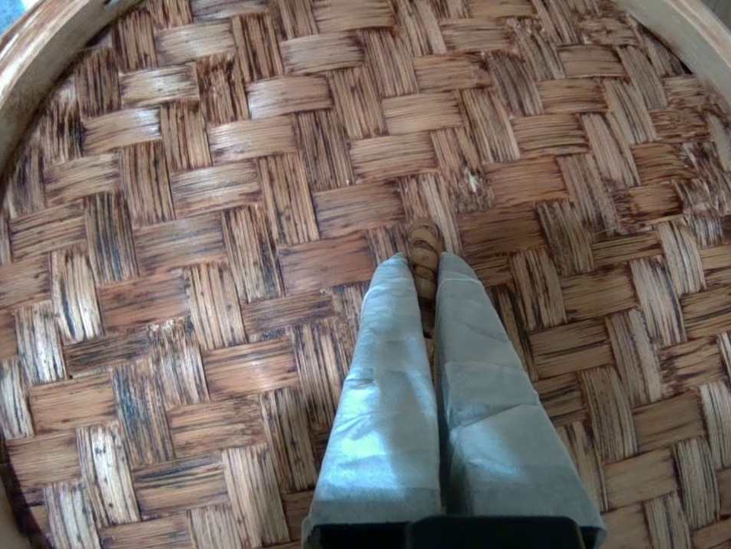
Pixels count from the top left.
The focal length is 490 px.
The bamboo steamer lid located at column 213, row 252 is how far from the camera? A rough figure will do.

14 cm.

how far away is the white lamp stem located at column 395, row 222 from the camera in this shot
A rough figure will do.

Not in view.

Say whether pixel column 192, row 287 is located less than 30 cm from the camera that shot this.

Yep.

Camera distance of pixel column 429, row 258? A rough figure will do.

14 cm.

